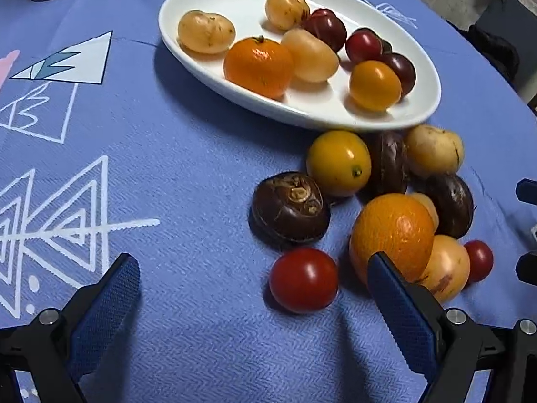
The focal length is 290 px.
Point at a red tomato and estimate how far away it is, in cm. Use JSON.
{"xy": [304, 278], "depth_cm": 11.5}
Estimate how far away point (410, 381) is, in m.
0.11
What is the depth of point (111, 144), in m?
0.17
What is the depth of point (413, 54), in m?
0.25
